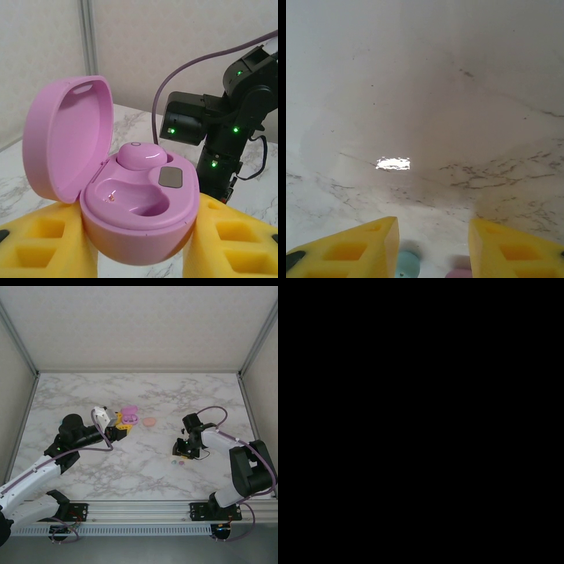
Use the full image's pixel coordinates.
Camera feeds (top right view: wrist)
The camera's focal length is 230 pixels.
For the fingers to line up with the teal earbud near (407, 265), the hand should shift 1.2 cm to the left.
